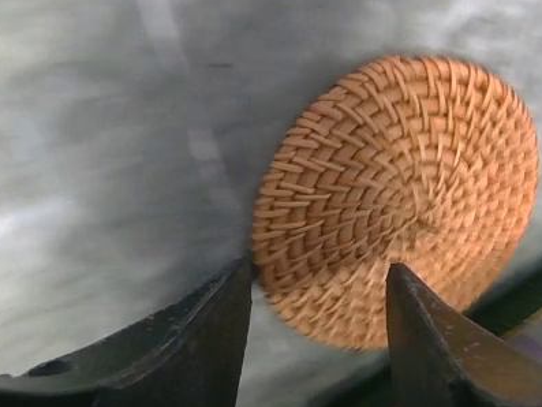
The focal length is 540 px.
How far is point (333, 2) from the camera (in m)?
0.130
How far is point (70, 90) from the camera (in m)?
0.114
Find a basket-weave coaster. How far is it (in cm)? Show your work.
Location: (408, 167)
Endpoints: (321, 341), (468, 63)
Size in the image = sqrt((468 - 321)^2 + (341 - 63)^2) = 314 px
True size: about 9.7 cm
Depth = focal length * true size / size in the image = 540 * 9.7 / 314 = 16.7 cm
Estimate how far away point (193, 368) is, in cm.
9.3
